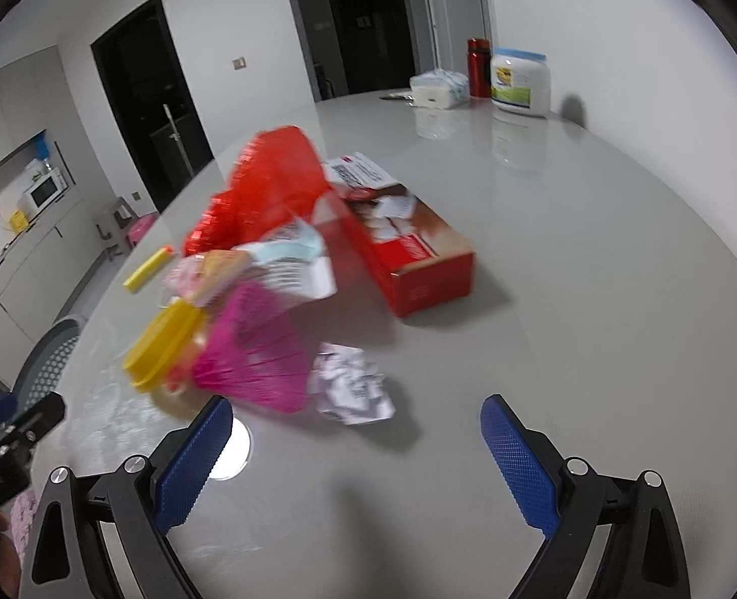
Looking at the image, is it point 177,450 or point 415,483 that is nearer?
point 177,450

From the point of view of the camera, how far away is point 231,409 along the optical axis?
10.5cm

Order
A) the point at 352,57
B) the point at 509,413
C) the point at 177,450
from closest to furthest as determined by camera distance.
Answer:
the point at 177,450
the point at 509,413
the point at 352,57

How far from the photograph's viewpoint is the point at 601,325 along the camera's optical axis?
6.46 inches

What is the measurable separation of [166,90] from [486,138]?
3.106 meters

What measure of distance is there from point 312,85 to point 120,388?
7.565 feet

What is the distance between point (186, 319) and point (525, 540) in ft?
0.712

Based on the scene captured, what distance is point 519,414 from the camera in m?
0.138

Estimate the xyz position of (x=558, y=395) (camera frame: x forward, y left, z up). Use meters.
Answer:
(0.139, -0.103, -0.050)

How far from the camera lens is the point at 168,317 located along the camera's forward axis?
0.519 feet

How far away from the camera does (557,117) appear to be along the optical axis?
22.06 inches

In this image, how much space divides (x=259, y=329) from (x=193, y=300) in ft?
0.145

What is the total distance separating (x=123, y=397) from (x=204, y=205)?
12.01 inches

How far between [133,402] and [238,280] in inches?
5.25

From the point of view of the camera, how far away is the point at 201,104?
1769 mm

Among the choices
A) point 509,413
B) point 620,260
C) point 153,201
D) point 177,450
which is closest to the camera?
point 177,450

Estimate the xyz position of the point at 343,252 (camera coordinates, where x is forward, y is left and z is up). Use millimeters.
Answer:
(249, 20, 38)

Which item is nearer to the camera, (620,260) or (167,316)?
(167,316)

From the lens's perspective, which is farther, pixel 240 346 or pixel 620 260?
pixel 620 260

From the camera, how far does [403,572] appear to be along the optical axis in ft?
0.307

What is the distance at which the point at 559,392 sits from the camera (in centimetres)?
14.1

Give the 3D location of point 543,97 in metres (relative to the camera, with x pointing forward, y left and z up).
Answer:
(0.497, -0.388, 0.453)

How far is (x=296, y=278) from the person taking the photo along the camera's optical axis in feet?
0.551
